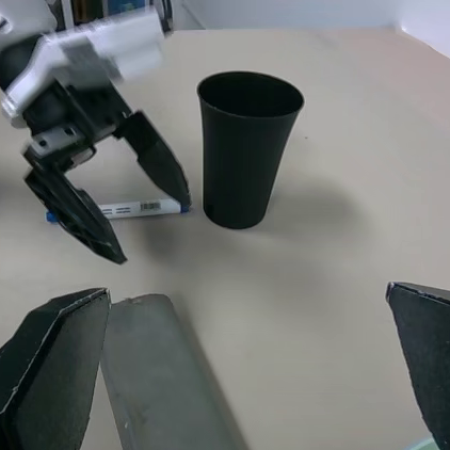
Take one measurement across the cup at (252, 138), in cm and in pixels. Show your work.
True span ≈ 12.3 cm
Edges: (249, 73), (256, 224)
Apparent span = √((256 - 249)² + (224 - 73)²) = 151 px
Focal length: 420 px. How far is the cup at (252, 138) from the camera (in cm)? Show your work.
Depth = focal length × true span / apparent span = 420 × 12.3 / 151 = 34.2 cm
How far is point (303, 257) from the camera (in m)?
0.349
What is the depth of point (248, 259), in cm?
34.3
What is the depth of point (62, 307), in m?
0.082
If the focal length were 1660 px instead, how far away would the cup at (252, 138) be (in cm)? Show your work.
Depth = focal length × true span / apparent span = 1660 × 12.3 / 151 = 135.2 cm
